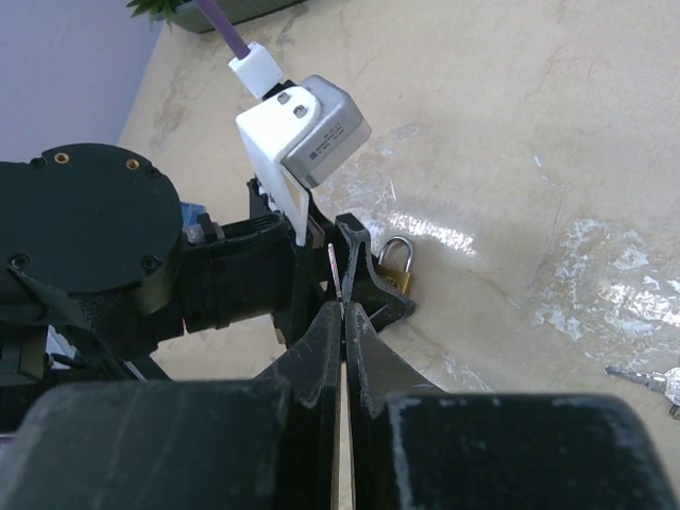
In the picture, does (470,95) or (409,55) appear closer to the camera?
(470,95)

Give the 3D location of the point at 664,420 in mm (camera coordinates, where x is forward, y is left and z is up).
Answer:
(219, -168, -84)

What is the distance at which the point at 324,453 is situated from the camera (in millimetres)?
54

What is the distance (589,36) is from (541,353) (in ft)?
0.71

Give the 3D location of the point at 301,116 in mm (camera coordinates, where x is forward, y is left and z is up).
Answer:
(182, 21, 63)

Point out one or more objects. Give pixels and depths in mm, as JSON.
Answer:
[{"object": "key", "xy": [335, 274], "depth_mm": 226}]

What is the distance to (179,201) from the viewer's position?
150 mm

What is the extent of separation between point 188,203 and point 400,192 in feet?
1.01

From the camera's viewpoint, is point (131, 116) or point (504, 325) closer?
point (504, 325)

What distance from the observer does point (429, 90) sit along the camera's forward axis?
0.35 m

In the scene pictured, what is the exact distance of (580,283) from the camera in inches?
10.06

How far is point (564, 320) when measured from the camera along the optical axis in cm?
25.7

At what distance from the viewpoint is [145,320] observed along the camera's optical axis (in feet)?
0.65

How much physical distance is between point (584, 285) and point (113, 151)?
25.8 centimetres

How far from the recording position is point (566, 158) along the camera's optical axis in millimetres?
275

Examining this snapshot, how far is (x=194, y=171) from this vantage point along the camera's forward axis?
543 mm

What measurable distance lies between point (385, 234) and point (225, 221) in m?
0.22

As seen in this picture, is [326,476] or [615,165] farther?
[615,165]
